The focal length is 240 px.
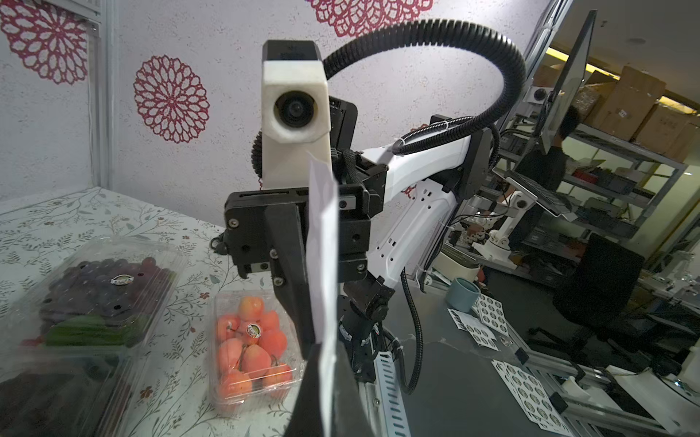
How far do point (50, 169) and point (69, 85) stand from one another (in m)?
0.20

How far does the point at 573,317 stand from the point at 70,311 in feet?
8.65

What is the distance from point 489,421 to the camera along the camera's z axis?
0.45 meters

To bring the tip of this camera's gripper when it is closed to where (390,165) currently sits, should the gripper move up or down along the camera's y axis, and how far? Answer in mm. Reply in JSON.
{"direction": "up", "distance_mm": 109}

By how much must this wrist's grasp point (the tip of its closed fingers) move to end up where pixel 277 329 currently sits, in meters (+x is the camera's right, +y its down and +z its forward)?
(-0.094, 0.128, 0.315)

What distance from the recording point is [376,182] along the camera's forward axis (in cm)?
27.1

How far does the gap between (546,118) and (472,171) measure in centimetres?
25.2

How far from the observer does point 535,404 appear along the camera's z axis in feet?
1.69

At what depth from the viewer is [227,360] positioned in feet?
1.09

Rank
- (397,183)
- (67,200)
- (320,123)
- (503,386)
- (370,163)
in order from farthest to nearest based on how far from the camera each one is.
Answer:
(67,200)
(503,386)
(397,183)
(370,163)
(320,123)

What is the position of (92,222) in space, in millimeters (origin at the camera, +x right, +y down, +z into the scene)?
(-552, 14, 562)

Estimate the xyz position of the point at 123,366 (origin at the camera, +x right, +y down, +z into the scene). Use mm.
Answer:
(-232, 157, 271)

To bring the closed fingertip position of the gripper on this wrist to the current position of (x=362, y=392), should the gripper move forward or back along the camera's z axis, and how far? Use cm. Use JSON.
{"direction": "back", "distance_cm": 2.7}

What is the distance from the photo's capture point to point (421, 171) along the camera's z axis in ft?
1.10

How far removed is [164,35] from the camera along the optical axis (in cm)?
62.0

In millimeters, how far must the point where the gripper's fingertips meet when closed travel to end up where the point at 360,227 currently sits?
69

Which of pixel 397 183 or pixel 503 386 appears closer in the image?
pixel 397 183

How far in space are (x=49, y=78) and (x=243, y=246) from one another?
0.77 m

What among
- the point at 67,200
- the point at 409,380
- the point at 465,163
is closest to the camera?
the point at 465,163

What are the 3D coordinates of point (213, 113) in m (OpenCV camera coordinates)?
(-0.330, -0.265, 0.676)

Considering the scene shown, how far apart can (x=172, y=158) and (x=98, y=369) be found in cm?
60.1

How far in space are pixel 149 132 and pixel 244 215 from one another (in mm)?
771

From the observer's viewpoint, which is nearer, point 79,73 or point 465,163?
point 465,163

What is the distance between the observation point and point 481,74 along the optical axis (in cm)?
61.6

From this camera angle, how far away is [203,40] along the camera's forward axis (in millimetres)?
620

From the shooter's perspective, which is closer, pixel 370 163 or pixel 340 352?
pixel 340 352

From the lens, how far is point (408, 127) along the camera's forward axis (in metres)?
0.66
